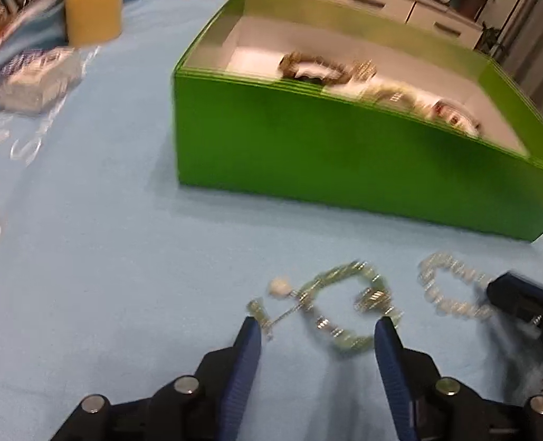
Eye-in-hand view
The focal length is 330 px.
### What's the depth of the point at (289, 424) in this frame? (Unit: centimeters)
11.4 cm

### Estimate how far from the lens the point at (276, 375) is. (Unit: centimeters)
12.7 cm

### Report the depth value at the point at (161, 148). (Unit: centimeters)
19.8 cm

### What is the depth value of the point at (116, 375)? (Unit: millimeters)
115 mm

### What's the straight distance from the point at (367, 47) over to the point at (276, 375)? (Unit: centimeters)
30.5 cm

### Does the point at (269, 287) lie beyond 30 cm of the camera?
no

